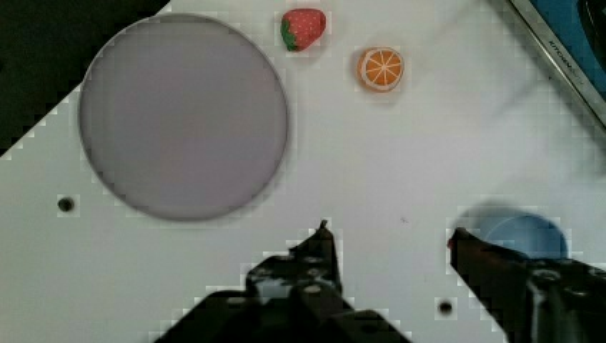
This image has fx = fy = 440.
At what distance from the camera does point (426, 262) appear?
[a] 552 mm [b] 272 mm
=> a
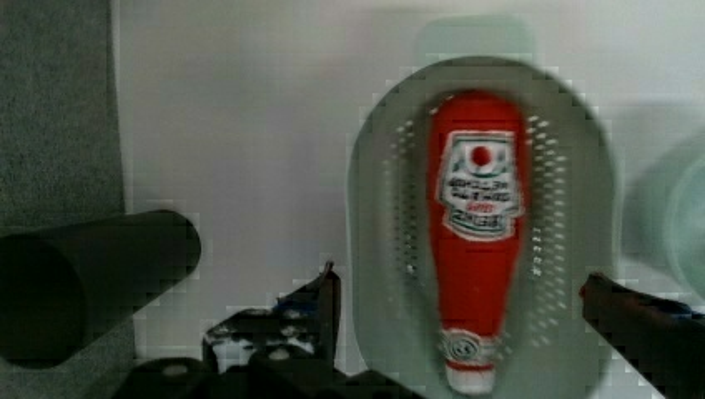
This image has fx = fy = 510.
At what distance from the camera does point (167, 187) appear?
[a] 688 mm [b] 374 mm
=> b
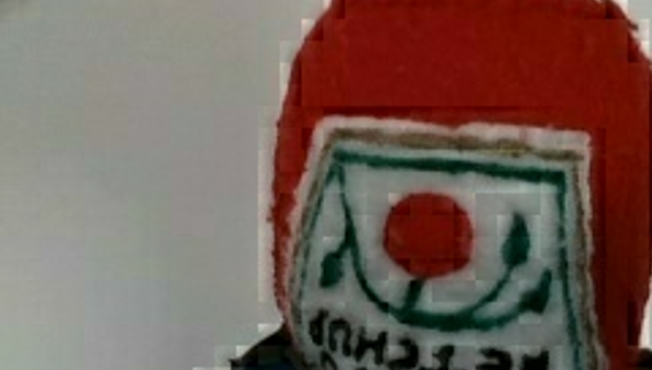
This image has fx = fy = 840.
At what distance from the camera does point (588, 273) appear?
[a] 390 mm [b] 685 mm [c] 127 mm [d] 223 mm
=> c
